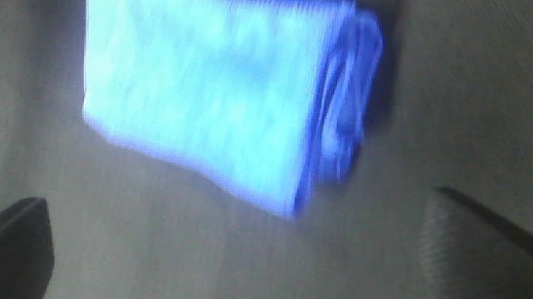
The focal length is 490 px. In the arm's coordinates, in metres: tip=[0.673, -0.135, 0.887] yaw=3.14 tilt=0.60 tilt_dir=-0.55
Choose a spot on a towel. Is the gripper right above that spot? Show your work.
Towel: at (230, 60)
Where the gripper would land: (373, 147)
Gap right in the image ≈ -0.066 m
Gap up in the image ≈ 0.045 m
Image right, in the arm's axes = (cos(yaw), sin(yaw)) = (cos(3.14), sin(3.14)) = (-1.000, 0.002)
Image up, in the arm's axes = (-sin(yaw), cos(yaw)) = (-0.002, -1.000)
Move = gap right * image right + gap up * image up = -0.066 * (-1.000, 0.002) + 0.045 * (-0.002, -1.000) = (0.066, -0.045) m
Target = tip + move = (0.673, -0.135) + (0.066, -0.045) = (0.739, -0.180) m
Distance to move = sqrt(0.066^2 + (-0.045)^2) = 0.080 m
Lined up (within 0.02 m)? 0.080 >= 0.02, so no
